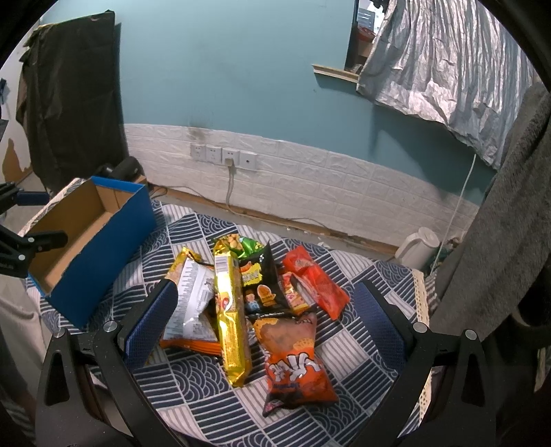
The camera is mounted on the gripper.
<question>distance the empty blue cardboard box @ [100, 234] and the black packet @ [262, 289]
Tell me briefly.</question>
<answer>Approximately 0.287 metres.</answer>
<question>Figure out whether the black packet @ [262, 289] or the white label @ [193, 303] is nearer the camera. Answer in a sentence.</question>
<answer>The white label is the nearer one.</answer>
<question>ok so the white kettle @ [418, 248] and the orange chip bag @ [296, 364], which one is further away from the camera in this shot
Answer in a sentence.</question>
<answer>The white kettle is further away.</answer>
<question>How far into the scene is the empty blue cardboard box @ [100, 234], counting from the camera? Tell me briefly.</question>
<answer>Maybe 0.278 metres.</answer>
<question>Guess how far the red packet @ [315, 282] is from the lens. Tell me briefly.</question>
<answer>0.335 metres.</answer>
<question>Distance from camera to point [240, 53]: does it exceed 0.4 metres? Yes or no?</question>
<answer>Yes</answer>
<question>If I drew a straight line from the white kettle @ [418, 248] to the red packet @ [315, 282], how long would it be? Tell me briefly.</question>
<answer>Estimated: 0.676 metres.</answer>
